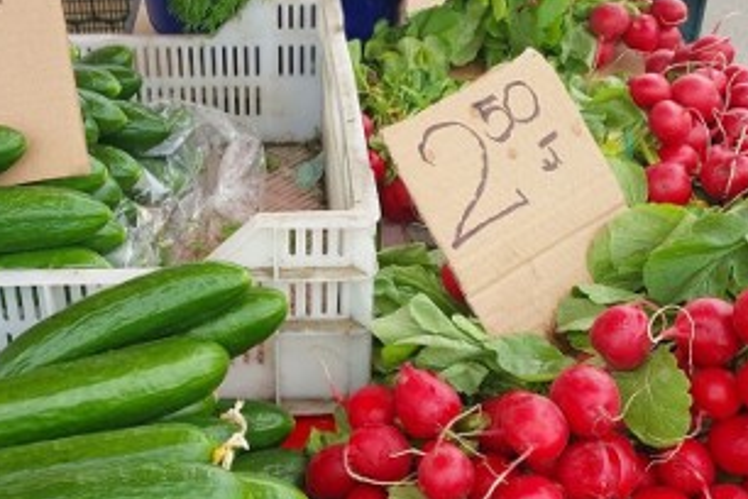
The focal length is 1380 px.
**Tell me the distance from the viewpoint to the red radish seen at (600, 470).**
67.4 cm

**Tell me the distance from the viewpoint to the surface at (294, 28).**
100.7 cm

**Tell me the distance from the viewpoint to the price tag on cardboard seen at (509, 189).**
79.8 cm

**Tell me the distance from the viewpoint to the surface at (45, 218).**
76.0 cm

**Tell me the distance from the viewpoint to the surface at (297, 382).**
80.3 cm

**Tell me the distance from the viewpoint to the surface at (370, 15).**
109.9 cm

